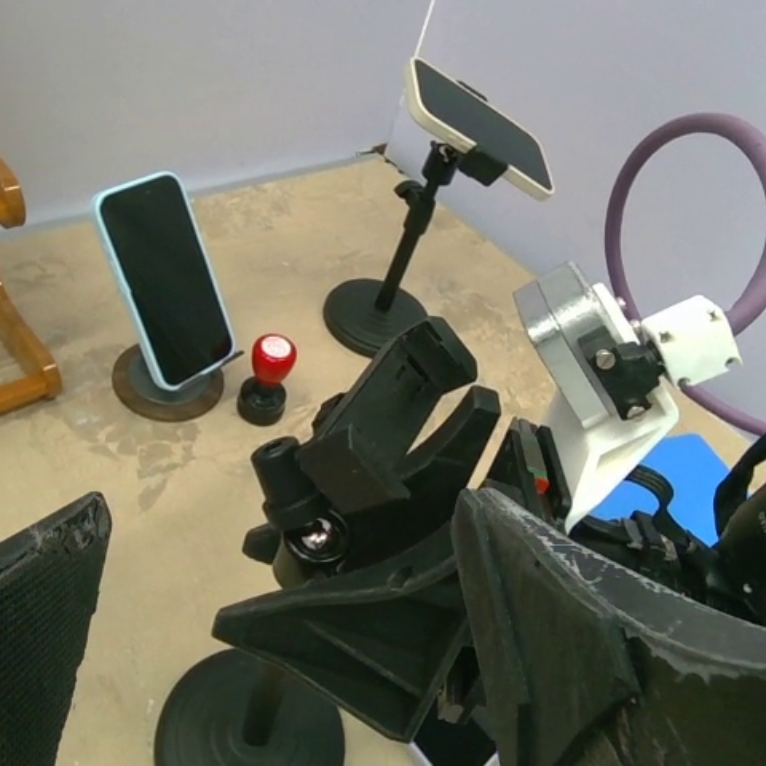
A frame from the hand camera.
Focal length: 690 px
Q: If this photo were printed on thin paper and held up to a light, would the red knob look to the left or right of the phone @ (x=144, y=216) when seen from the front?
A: right
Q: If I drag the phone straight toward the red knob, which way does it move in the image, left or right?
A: right
